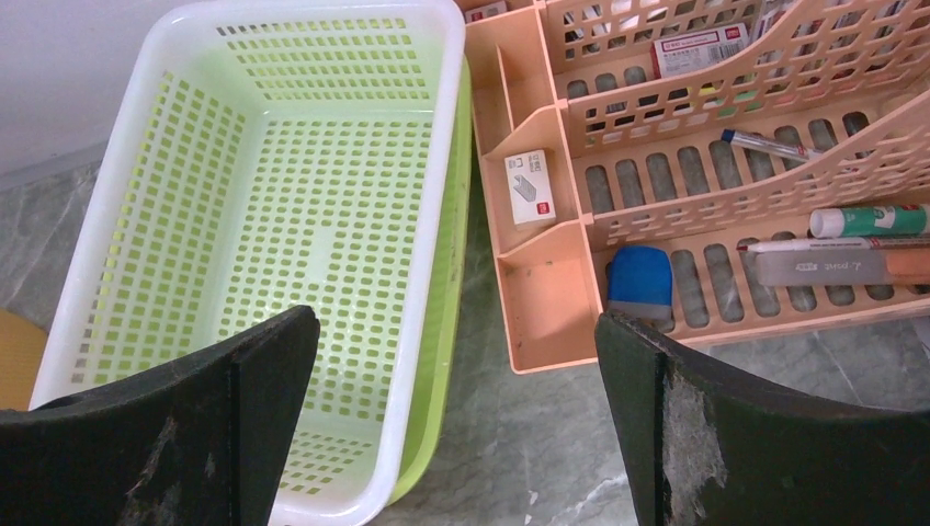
Align with the basket at (433,219): left or right?
A: right
B: left
B: left
how far is the orange slotted desk organiser at (548,295) away from the gripper tips
A: 15.7 centimeters
B: 22.8 centimeters
B: 22.8 centimeters
How much reach is still needed along the approach axis to get level with the basket at (433,219)?
A: 12.3 centimeters
B: 8.6 centimeters
C: 24.8 centimeters
D: 17.5 centimeters
A: 12.3 centimeters
